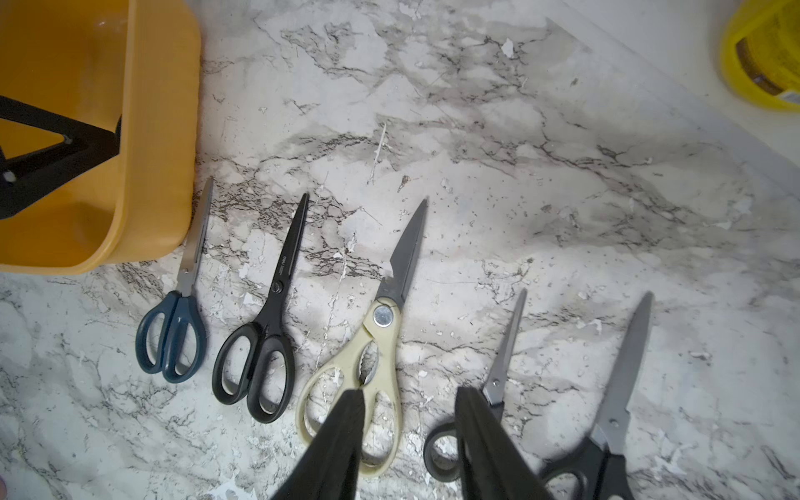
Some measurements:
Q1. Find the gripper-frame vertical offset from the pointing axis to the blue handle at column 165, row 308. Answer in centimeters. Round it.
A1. down: 7 cm

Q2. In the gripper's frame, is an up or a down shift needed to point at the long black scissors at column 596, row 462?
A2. down

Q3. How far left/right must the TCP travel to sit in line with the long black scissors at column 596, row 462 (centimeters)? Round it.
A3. right: 12 cm

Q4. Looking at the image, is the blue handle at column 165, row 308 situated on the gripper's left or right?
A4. left

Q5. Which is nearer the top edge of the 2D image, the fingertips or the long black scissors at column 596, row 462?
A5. the fingertips

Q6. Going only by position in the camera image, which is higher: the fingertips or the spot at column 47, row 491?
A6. the fingertips

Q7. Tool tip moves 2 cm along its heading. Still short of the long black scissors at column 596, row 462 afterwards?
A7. yes

